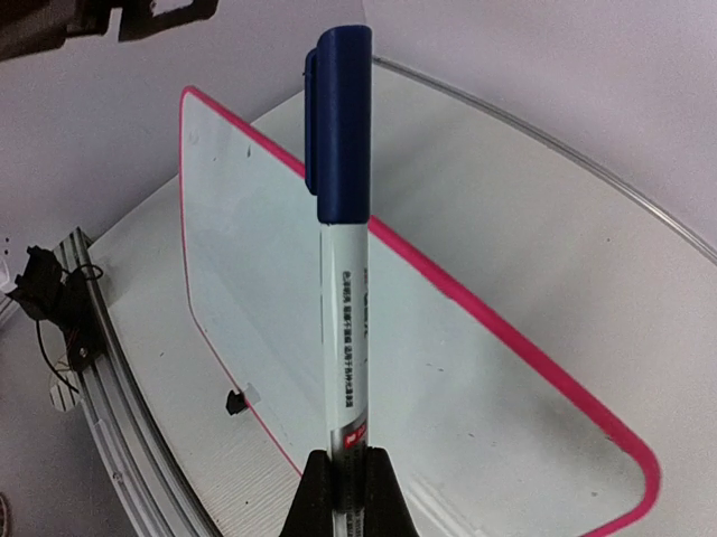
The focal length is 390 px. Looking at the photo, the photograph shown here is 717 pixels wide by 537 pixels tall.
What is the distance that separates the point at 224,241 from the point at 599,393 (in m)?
0.417

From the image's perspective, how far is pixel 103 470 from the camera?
1.287 ft

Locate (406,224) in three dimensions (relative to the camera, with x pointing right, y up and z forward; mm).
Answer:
(75, 61, 517)

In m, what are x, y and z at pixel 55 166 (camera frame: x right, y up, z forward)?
(-0.511, 0.179, 0.519)

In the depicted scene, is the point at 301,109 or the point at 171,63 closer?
the point at 171,63

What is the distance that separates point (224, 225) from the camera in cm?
30.0

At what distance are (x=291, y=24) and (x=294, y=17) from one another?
0.015 meters

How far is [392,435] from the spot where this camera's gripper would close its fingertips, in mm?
118

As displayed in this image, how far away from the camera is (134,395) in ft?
1.464

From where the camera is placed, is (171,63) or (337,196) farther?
(171,63)

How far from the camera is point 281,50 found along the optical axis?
0.687 m

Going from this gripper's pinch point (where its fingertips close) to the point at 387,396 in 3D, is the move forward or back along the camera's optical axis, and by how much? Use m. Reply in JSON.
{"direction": "forward", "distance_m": 0.102}

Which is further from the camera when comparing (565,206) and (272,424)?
(565,206)

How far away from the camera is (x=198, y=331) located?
0.486 metres

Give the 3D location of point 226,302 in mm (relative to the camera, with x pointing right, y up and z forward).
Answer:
(-116, -31, 351)

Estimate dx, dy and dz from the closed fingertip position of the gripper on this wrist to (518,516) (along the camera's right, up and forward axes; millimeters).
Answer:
(77, -66, 51)

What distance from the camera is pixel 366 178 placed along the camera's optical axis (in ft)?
0.256

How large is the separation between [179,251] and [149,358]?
178mm

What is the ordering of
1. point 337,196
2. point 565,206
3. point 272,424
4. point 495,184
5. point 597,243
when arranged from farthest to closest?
point 495,184 > point 565,206 > point 597,243 > point 272,424 > point 337,196

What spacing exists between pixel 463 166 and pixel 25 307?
0.684 metres

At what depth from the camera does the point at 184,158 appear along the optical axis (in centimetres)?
33.4

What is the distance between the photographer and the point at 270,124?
70.9cm

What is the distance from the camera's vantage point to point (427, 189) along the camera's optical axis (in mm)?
543

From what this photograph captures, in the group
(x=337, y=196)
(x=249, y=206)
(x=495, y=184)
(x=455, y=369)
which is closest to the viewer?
(x=337, y=196)

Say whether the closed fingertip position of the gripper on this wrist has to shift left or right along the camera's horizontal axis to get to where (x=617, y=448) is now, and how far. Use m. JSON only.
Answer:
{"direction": "right", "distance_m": 0.091}

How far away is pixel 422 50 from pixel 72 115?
26.25 inches

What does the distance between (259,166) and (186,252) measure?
224 mm
